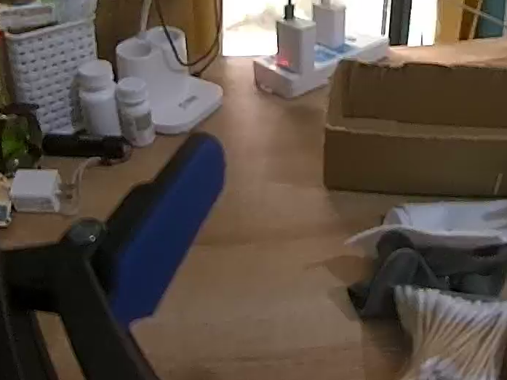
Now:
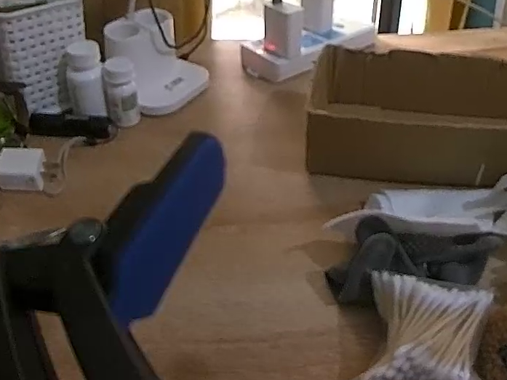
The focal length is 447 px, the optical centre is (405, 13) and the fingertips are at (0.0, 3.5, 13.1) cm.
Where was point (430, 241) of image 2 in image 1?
[451, 254]
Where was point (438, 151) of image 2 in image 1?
[457, 163]
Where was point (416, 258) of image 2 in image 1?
[438, 271]
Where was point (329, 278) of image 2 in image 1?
[352, 293]
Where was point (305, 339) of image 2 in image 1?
[328, 355]
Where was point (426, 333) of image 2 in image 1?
[451, 345]
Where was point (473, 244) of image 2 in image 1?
[493, 256]
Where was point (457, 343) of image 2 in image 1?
[482, 354]
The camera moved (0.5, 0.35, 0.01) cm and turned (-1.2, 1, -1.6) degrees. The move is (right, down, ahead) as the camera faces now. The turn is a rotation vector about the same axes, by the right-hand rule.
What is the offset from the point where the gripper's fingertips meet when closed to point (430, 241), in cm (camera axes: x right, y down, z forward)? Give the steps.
Match in image 1: (451, 254)
Lens distortion: too large to triangulate
Estimated depth ≈ 25.9 cm
Right of the camera ≈ 1.6 cm
Down from the camera ≈ 14.6 cm
From the fingertips = (right, down, depth) − fingertips = (1.6, 14.6, 25.9) − (0.0, 3.5, 13.1) = (1.6, 11.1, 12.8) cm
Is that point where the fingertips would close? no
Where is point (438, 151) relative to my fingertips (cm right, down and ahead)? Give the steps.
Match in image 1: (457, 163)
Lens distortion: small
Corrected for the turn = (457, 163) rotated by (1.2, -1, 1.6) degrees = (445, 154)
Parallax in x = 445 − 438 = 7 px, too small to triangulate
Estimated depth ≈ 34.0 cm
Right of the camera ≈ 2.6 cm
Down from the camera ≈ 10.9 cm
From the fingertips = (right, down, depth) − fingertips = (2.6, 10.9, 34.0) − (0.0, 3.5, 13.1) = (2.6, 7.4, 20.9) cm
Is that point where the fingertips would close? no
